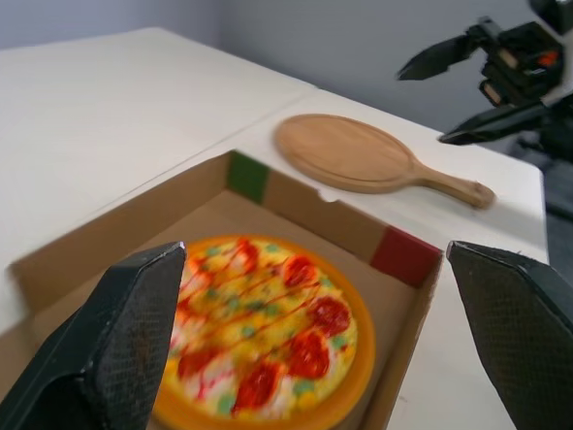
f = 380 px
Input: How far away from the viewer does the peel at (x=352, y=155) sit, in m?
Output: around 0.492 meters
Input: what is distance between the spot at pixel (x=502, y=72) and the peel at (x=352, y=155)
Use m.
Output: around 0.212 meters
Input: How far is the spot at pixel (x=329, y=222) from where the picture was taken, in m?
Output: around 0.327 meters
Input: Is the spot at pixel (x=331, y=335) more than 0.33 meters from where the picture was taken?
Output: no
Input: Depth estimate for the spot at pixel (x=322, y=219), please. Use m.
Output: around 0.330 meters
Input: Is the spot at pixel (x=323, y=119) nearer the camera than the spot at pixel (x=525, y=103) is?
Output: no
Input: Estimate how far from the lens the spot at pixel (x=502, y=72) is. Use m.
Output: around 0.303 meters
